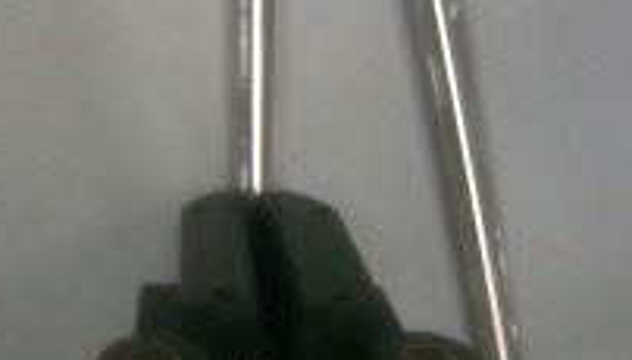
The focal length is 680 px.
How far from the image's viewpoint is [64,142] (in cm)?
10.1

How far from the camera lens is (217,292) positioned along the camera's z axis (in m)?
0.073

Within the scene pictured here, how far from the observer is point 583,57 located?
0.383ft

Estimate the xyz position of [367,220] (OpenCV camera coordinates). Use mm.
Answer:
(8, 7, 112)

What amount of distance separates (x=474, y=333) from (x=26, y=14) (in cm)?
8.8

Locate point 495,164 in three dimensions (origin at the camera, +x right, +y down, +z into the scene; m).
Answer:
(0.028, -0.002, 0.116)

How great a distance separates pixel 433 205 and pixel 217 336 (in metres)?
0.054

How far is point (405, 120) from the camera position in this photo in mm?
112

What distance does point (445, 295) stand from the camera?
116mm

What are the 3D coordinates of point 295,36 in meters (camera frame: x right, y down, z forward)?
(-0.004, -0.022, 0.107)

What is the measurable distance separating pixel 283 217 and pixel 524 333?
5.5 cm

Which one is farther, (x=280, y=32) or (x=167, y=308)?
(x=280, y=32)

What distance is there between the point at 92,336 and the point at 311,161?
1.77 inches

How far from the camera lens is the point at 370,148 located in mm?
111

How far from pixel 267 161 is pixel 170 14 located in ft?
0.089

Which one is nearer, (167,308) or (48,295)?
(167,308)

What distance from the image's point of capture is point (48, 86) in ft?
0.326

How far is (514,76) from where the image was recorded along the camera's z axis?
115 mm

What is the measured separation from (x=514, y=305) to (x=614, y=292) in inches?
0.67

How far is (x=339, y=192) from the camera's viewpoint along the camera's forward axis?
11.1 cm
